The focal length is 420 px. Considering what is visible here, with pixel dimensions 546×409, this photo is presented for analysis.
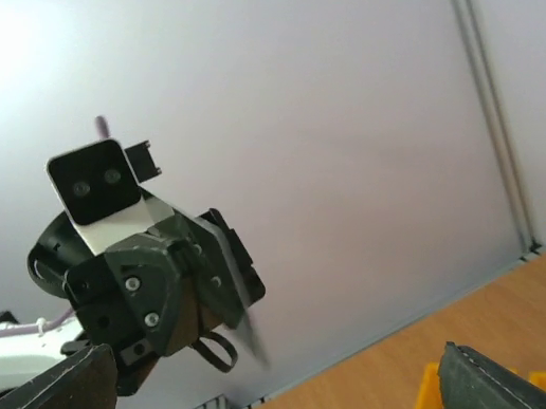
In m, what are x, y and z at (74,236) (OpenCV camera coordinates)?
(-0.139, 0.022, 0.289)

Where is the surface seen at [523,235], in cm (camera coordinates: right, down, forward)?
(52.6, 6.5, 86.4)

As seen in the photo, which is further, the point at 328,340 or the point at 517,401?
the point at 328,340

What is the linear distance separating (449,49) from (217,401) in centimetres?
81.4

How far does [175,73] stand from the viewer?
0.67 metres

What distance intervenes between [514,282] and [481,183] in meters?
0.20

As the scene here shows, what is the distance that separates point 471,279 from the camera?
2.885 ft

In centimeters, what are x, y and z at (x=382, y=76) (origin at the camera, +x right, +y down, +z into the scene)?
(19.1, -22.3, 73.2)

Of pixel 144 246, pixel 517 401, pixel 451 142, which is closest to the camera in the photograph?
pixel 517 401

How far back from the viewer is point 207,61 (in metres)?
0.67

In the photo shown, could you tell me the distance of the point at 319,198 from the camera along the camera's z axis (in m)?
0.77

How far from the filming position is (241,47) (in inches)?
26.66

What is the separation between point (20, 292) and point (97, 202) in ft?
1.98

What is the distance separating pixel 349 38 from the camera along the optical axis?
0.70m

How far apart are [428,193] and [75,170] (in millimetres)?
706

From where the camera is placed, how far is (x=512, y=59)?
689 mm

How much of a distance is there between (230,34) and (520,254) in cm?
73.8

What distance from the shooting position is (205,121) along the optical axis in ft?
2.28

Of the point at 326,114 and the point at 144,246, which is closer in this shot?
the point at 144,246

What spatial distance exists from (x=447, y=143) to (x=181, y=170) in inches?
19.42

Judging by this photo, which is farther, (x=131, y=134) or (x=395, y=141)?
(x=395, y=141)

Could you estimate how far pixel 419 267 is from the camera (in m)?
0.85

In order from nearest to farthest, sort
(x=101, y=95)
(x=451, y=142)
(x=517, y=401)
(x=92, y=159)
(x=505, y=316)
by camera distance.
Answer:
1. (x=517, y=401)
2. (x=92, y=159)
3. (x=101, y=95)
4. (x=505, y=316)
5. (x=451, y=142)
